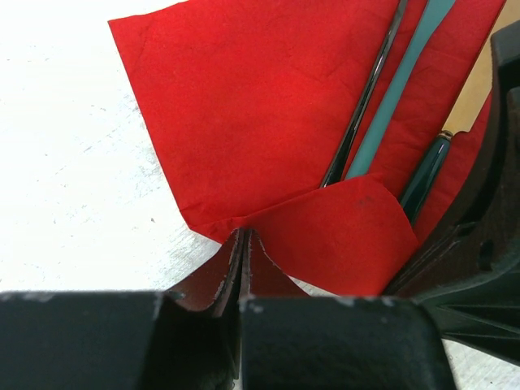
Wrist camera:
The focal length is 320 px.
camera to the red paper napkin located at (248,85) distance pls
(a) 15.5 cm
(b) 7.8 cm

a

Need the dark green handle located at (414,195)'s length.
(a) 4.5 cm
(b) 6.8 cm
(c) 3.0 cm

a

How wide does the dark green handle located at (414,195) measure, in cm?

1.0 cm

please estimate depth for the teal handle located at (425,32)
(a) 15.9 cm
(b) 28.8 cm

a

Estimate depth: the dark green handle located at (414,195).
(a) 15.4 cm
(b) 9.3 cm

a

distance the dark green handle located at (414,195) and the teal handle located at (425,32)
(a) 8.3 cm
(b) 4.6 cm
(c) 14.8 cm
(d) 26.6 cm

a

